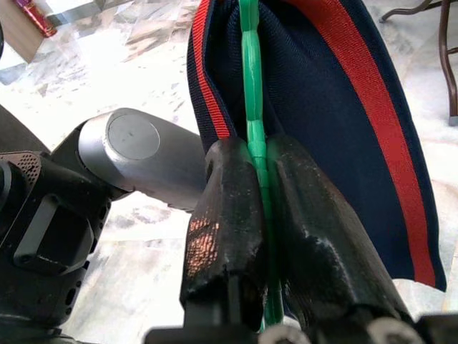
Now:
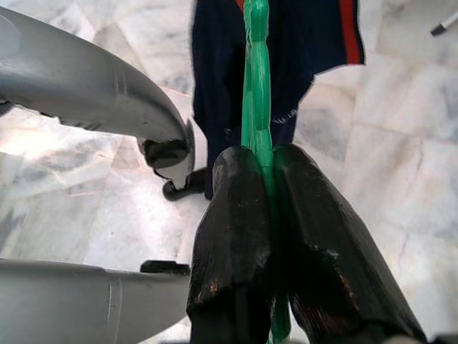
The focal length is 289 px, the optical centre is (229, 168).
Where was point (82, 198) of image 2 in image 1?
[158, 253]
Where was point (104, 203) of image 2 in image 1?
[177, 262]
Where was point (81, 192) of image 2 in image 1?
[159, 247]
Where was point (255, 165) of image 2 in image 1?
on the gripper
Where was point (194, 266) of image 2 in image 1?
on the gripper
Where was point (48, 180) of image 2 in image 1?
[133, 229]
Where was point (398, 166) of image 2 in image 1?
out of view
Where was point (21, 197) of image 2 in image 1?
[109, 240]
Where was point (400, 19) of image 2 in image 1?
out of view
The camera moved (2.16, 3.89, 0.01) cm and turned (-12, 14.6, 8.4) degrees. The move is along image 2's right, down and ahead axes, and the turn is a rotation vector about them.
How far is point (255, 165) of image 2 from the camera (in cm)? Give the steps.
In image 1: it moves with the camera, so can't triangulate
Estimated depth: about 7.8 cm
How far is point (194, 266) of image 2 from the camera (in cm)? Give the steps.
In image 1: it moves with the camera, so can't triangulate
Estimated depth: about 6.1 cm
